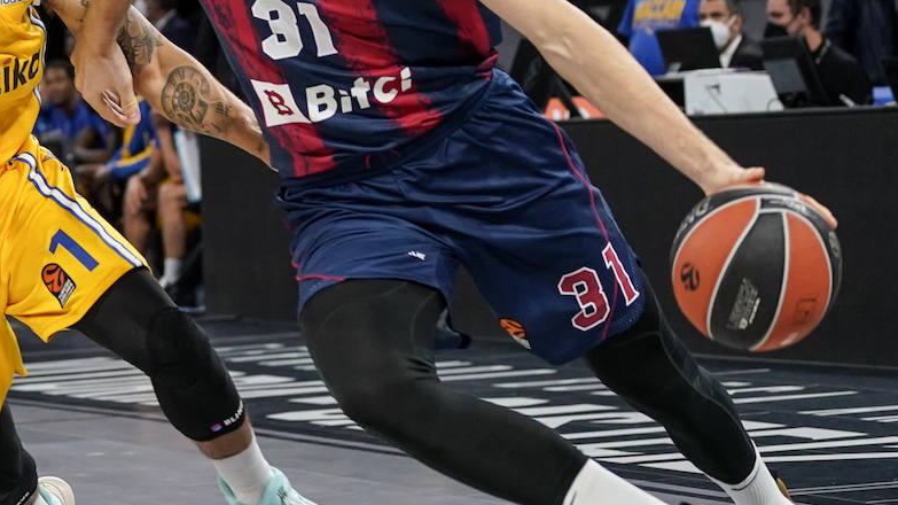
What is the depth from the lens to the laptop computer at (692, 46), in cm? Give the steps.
Edge pixels: (659, 49), (719, 49)
Physical size across the line of sight ≈ 30.5 cm
Size in pixels = 719 − 659 = 60 px
Focal length ≈ 2260 px
Distance = focal length × physical size / size in pixels = 2260 × 30.5 / 60 = 1148.8 cm
